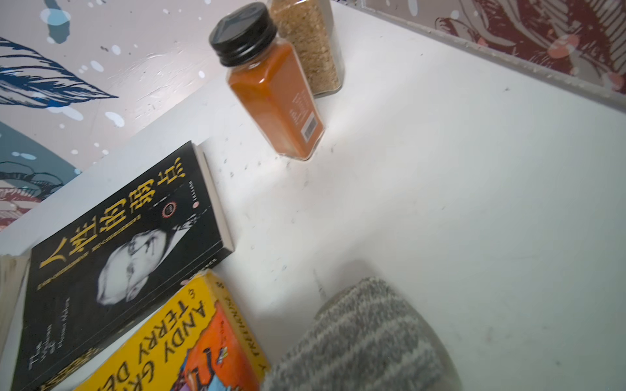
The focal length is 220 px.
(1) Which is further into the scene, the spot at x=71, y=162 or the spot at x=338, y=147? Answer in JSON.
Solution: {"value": "spot at x=71, y=162"}
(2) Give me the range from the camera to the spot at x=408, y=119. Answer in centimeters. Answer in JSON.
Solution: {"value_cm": 17.4}
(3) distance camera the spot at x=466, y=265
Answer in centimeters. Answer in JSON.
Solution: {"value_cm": 11.4}
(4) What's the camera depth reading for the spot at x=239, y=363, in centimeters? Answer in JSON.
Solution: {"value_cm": 11.6}
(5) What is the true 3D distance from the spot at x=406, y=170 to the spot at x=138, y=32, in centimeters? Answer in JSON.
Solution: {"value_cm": 44.0}
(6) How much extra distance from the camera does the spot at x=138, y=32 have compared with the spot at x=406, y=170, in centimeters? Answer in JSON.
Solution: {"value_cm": 18.3}
